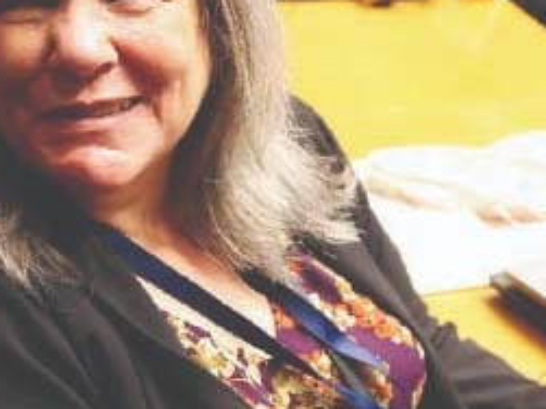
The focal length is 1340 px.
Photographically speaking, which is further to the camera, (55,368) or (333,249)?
(333,249)

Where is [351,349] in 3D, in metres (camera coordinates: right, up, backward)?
(0.07, -0.14, -1.26)

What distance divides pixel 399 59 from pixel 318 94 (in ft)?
0.78

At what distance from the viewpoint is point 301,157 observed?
141 cm

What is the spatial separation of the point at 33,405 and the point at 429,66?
1.58 m

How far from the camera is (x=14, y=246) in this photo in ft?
3.48

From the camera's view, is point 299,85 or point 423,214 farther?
point 299,85

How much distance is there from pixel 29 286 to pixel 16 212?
0.08 metres

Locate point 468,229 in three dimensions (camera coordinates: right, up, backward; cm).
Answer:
(27, -3, -182)

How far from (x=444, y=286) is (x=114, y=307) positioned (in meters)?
0.70

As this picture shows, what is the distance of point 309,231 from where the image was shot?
138 cm

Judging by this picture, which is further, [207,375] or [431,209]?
[431,209]

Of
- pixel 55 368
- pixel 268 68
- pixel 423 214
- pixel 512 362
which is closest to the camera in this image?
pixel 55 368

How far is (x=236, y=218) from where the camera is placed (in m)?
1.28

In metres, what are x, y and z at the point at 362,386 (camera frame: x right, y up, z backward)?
(0.08, -0.17, -1.27)

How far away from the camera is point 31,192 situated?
1136 millimetres

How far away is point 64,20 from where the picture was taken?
1098mm

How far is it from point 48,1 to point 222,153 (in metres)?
0.25

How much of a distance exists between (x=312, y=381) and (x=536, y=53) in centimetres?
148

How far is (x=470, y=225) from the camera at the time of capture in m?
1.83

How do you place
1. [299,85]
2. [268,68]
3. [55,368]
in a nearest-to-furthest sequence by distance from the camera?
[55,368]
[268,68]
[299,85]

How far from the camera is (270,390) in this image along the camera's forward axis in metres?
1.19

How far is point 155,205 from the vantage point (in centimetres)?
128
